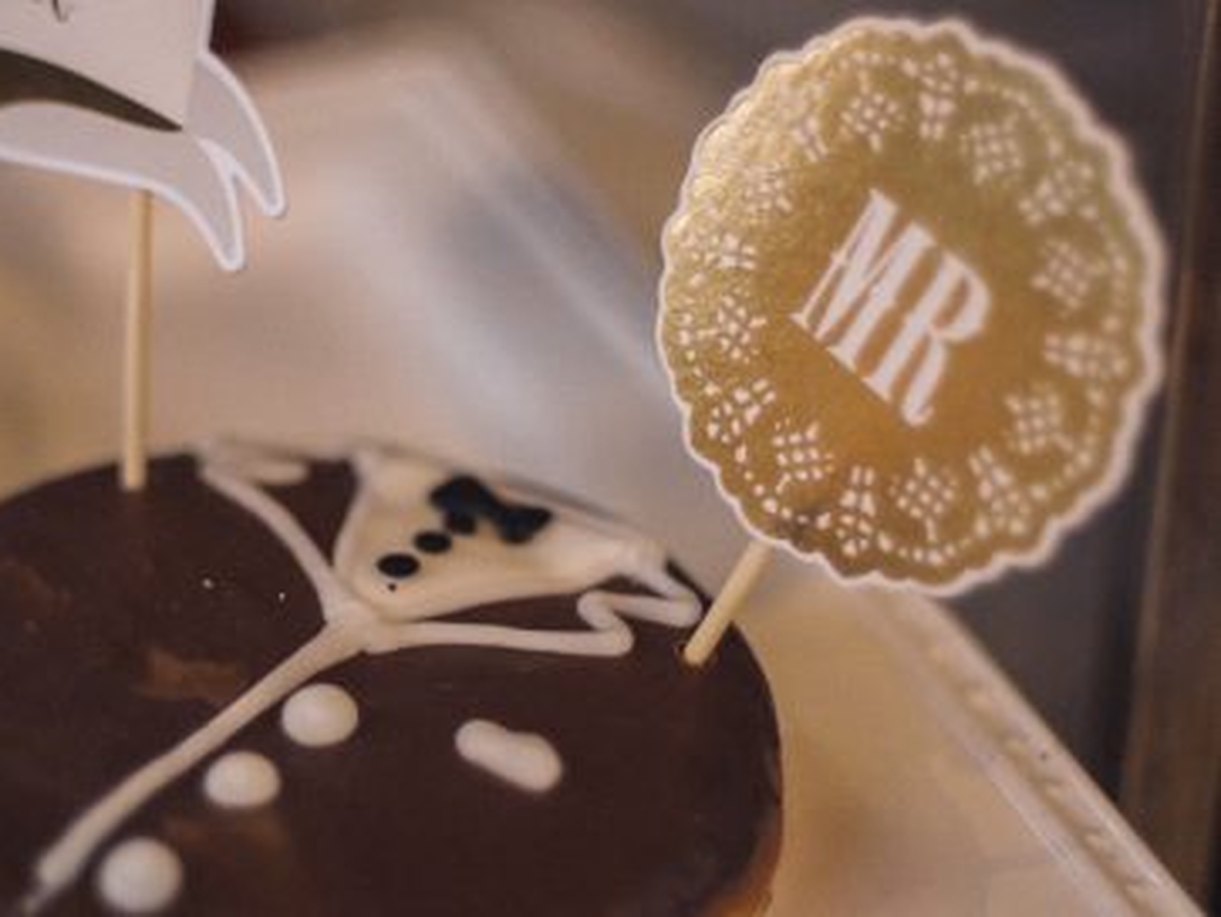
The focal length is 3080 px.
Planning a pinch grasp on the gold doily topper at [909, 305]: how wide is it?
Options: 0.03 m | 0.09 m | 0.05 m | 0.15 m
0.05 m

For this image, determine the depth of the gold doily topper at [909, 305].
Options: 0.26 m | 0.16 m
0.26 m

